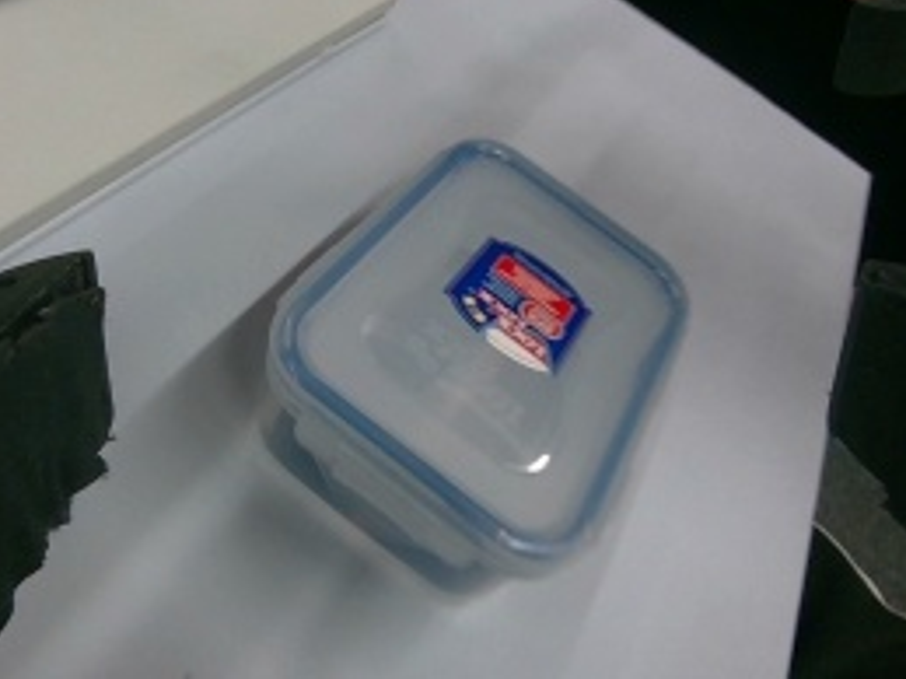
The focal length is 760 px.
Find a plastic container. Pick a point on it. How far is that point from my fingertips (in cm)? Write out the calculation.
Where the fingertips would meet: at (463, 309), depth ≈ 11.4 cm
Plastic container: at (477, 327), depth ≈ 19.9 cm
Forward = object depth − fingertip depth = 19.9 − 11.4 = 8.5 cm
Right of the fingertips ≈ 1.1 cm
Down from the fingertips ≈ 1.0 cm
Distance = √(forward² + right² + down²) = √(8.5² + 1.1² + 1.0²) = 8.6 cm
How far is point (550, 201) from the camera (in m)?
0.245
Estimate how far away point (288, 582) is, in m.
0.194
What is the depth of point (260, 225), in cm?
26.1
